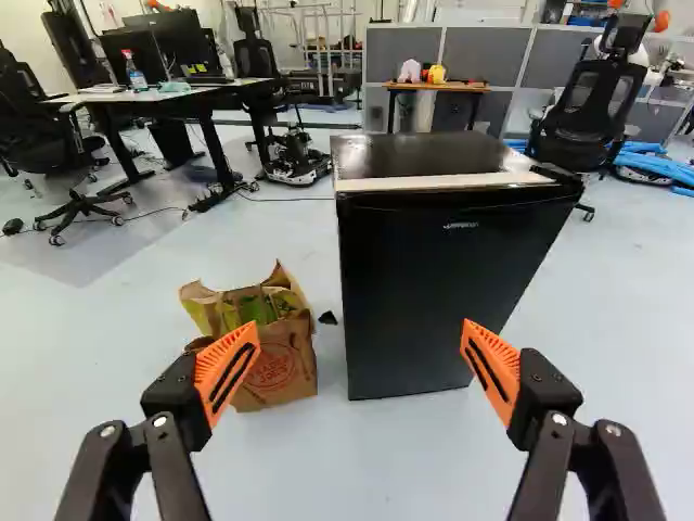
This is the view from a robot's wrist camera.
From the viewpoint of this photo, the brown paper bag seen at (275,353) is 85cm away.
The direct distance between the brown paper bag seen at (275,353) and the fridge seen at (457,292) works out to 59cm.
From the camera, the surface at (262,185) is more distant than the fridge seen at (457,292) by 182cm.
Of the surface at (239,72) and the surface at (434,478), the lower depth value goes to the surface at (434,478).
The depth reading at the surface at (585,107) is 152cm.
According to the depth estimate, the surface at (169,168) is 282cm from the camera.
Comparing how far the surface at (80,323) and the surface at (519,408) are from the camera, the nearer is the surface at (519,408).
